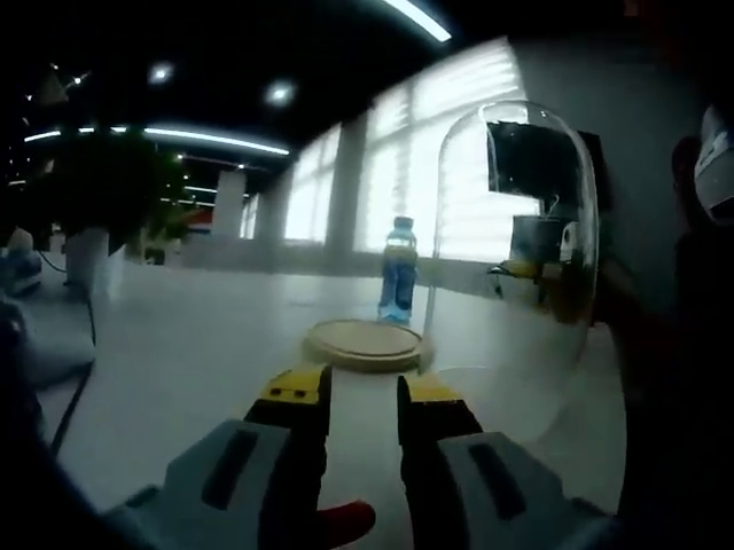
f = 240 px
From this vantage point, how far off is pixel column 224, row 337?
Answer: 302 mm from the camera.
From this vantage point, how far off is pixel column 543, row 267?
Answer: 305 mm from the camera.
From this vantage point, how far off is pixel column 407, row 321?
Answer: 484 mm from the camera.
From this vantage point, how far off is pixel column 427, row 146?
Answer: 1872 mm from the camera.
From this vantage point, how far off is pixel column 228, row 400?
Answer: 161 mm from the camera.
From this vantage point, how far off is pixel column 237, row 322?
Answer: 384 mm from the camera.
